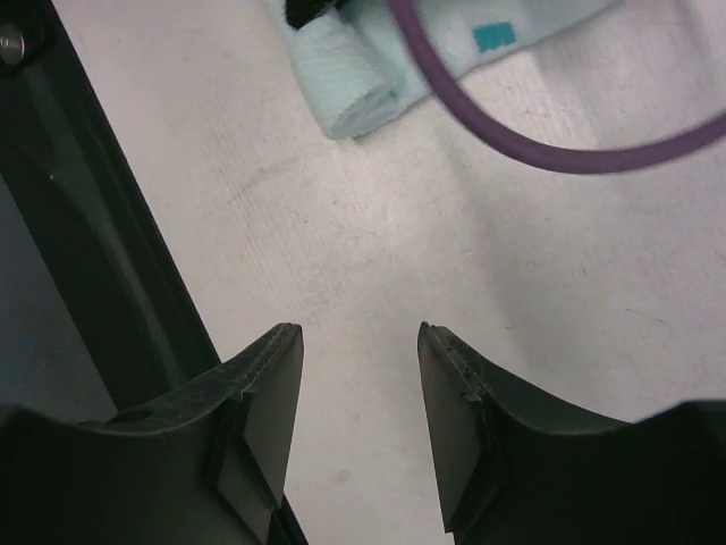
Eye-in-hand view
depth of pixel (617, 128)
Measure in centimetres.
About 24.5 cm
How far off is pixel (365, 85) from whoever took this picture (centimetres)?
About 24.0 cm
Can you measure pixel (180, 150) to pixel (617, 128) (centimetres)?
About 29.2 cm
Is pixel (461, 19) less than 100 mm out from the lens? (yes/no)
No
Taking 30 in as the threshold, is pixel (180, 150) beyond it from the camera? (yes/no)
No
